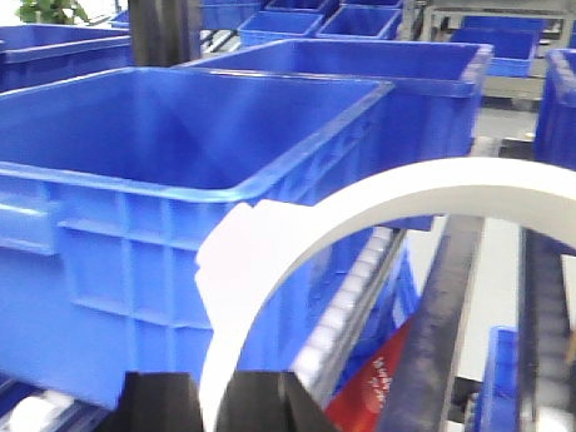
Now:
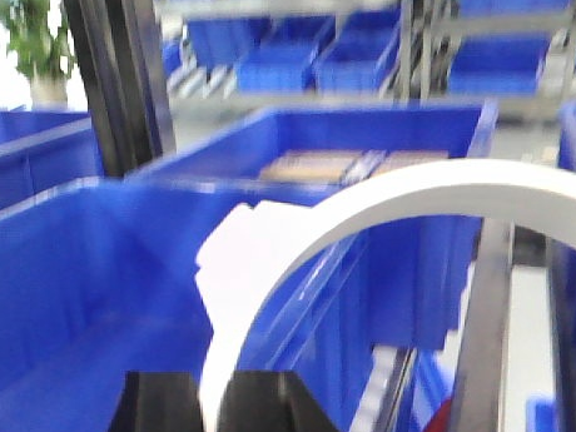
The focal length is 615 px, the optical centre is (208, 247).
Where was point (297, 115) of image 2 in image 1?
[313, 45]
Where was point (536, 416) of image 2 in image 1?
[498, 341]
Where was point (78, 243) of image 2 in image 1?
[127, 118]
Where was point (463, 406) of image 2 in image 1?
[448, 251]
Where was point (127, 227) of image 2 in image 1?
[170, 107]
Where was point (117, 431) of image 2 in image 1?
on the gripper
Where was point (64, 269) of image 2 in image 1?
[115, 139]
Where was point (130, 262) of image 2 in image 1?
[171, 139]
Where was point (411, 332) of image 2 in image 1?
hidden
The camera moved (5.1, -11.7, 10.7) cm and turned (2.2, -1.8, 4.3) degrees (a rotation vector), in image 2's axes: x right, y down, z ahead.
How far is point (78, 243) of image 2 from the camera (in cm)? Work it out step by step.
In image 1: (127, 118)
Lens distortion: small
Without the rotation = (127, 118) rotated by (-2.2, 1.8, -4.3) degrees = (139, 149)
Shift in y = 149 - 243 = -94 px
Pixels from centre = 149 - 247 = -98 px
Depth = (focal length * move down - pixels from centre * move ahead) / shift = (615 * (-11.7) - (-98) * 10.7) / (-94) = (-7195.5 - (-1048.6)) / (-94) = -6146.9 / (-94) = 65.4 cm
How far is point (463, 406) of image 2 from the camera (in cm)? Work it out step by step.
In image 1: (448, 251)
Lens distortion: small
Without the rotation = (448, 251) rotated by (-2.2, 1.8, -4.3) degrees = (471, 256)
Shift in y = 256 - 406 = -150 px
Pixels from centre = 256 - 247 = 9 px
Depth = (focal length * move down - pixels from centre * move ahead) / shift = (615 * (-11.7) - 9 * 10.7) / (-150) = (-7195.5 - 96.3) / (-150) = -7291.8 / (-150) = 48.6 cm
